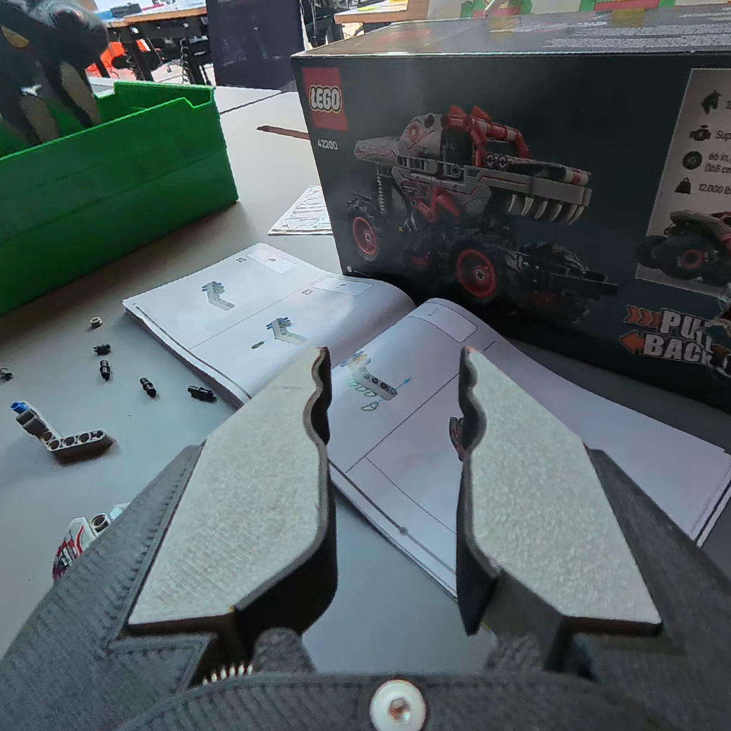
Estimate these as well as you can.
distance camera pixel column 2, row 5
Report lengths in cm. 39.2 centimetres.
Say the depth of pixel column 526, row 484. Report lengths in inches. 3.2 inches or so.
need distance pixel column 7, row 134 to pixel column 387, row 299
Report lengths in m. The distance is about 0.478 metres.
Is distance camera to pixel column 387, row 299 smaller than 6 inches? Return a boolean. False
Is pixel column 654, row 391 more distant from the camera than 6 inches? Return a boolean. True
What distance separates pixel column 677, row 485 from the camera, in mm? Approximately 181 millimetres.
